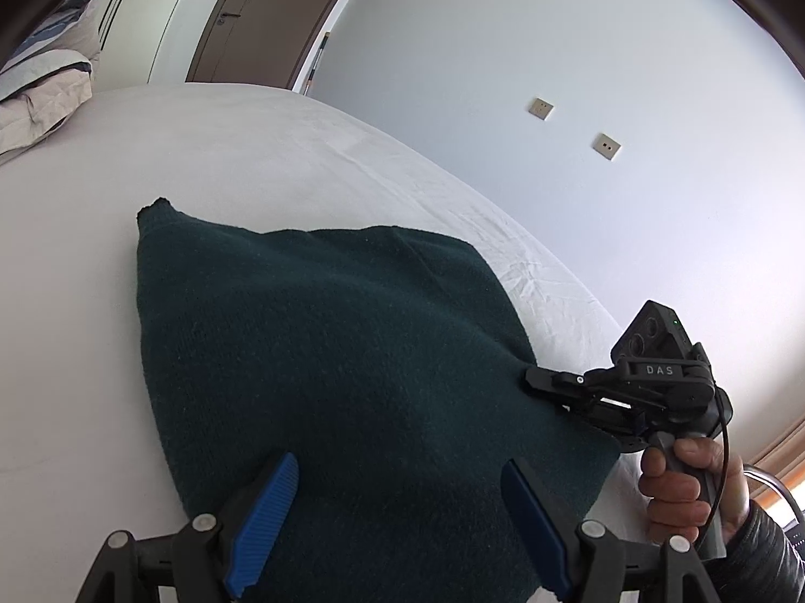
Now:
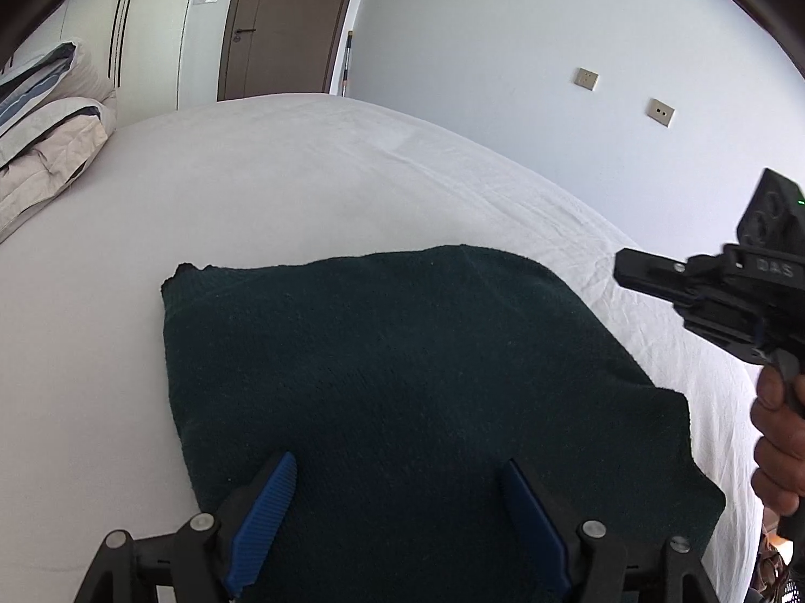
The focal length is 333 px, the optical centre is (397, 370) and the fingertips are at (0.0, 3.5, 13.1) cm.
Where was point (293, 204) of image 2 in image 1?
[253, 182]
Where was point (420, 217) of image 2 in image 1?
[360, 208]
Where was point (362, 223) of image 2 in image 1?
[310, 206]
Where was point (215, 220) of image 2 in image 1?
[184, 185]
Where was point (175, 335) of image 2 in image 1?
[150, 249]
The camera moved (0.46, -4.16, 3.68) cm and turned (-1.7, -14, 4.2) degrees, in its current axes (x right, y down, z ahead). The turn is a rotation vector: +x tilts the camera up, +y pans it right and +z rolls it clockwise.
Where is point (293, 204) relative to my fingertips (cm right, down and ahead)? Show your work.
In image 1: (253, 182)
Lens distortion: too large to triangulate
Depth ≈ 28.2 cm
Right of the camera ≈ -10.1 cm
Down from the camera ≈ -16.1 cm
Offset = (right, down, depth) − fingertips = (-10.1, -16.1, 28.2) − (0.0, 3.5, 13.1) = (-10.1, -19.6, 15.1) cm
If I closed now, would that point be between the fingertips? no
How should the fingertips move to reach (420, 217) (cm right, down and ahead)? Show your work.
In image 1: (360, 208)
Lens distortion: too large to triangulate
Depth ≈ 30.2 cm
Right of the camera ≈ 2.3 cm
Down from the camera ≈ -15.1 cm
Offset = (right, down, depth) − fingertips = (2.3, -15.1, 30.2) − (0.0, 3.5, 13.1) = (2.3, -18.6, 17.1) cm
If I closed now, would that point be between the fingertips? no
